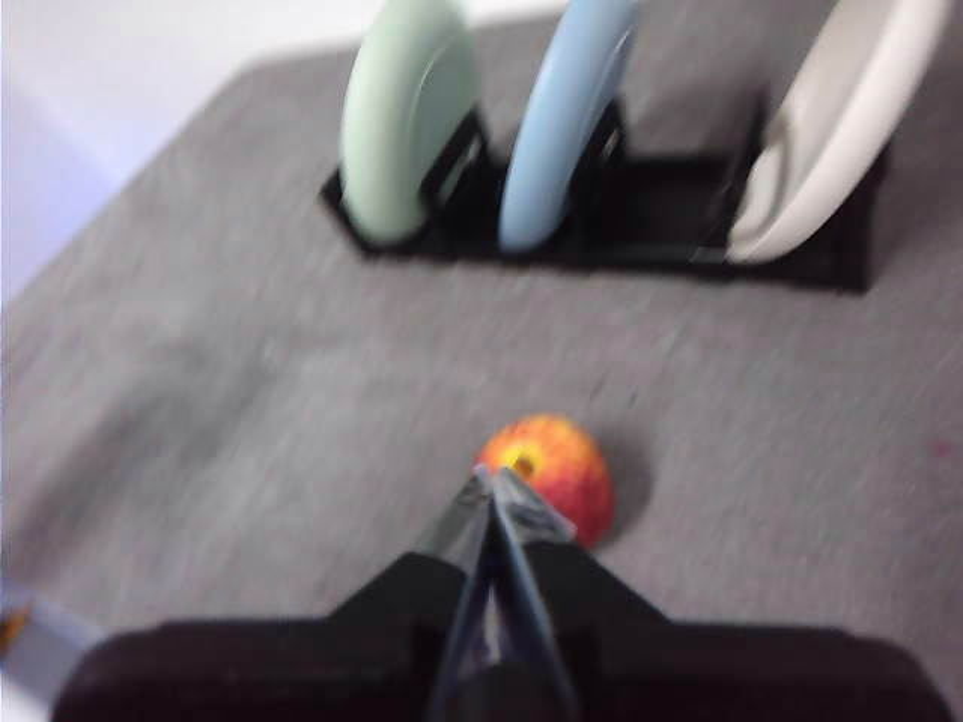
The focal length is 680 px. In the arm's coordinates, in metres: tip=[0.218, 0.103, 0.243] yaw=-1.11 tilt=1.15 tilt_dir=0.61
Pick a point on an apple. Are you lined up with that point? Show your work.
Apple: at (549, 470)
Spot straight below the gripper: below the image
Gap right in the image ≈ -0.024 m
Gap up in the image ≈ 0.119 m
Image right, in the arm's axes = (cos(yaw), sin(yaw)) = (cos(-1.11), sin(-1.11)) = (0.445, -0.896)
Image up, in the arm's axes = (-sin(yaw), cos(yaw)) = (0.896, 0.445)
Move = gap right × image right + gap up × image up = -0.024 × (0.445, -0.896) + 0.119 × (0.896, 0.445) = (0.096, 0.074) m
Goal = tip + move = (0.218, 0.103) + (0.096, 0.074) = (0.314, 0.177) m
Distance to move = √(0.096² + 0.074²) = 0.121 m
Lined up (within 0.02 m)? 0.121 ≥ 0.02, so no
